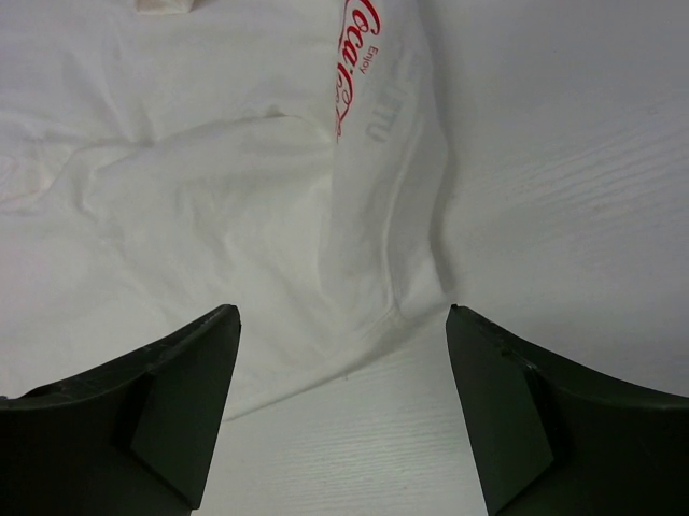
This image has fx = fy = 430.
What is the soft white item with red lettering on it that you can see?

It is a white T-shirt with a Coca-Cola print.

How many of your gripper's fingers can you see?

You can see two gripper fingers.

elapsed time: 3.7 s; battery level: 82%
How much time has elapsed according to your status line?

The elapsed time is 3.7 s.

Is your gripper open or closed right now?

Your gripper is open.

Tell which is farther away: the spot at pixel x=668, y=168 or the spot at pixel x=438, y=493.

The spot at pixel x=438, y=493

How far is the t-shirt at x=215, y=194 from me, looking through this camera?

Approx. 26.7 centimeters

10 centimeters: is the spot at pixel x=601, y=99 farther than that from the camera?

Yes

